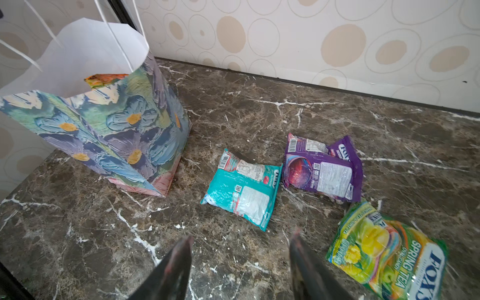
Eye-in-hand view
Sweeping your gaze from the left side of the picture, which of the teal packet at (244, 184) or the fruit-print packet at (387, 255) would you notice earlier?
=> the teal packet
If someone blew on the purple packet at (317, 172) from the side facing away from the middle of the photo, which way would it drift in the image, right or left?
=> left
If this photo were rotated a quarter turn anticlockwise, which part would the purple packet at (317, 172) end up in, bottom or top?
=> top
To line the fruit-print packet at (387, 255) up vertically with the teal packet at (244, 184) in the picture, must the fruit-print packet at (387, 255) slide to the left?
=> yes
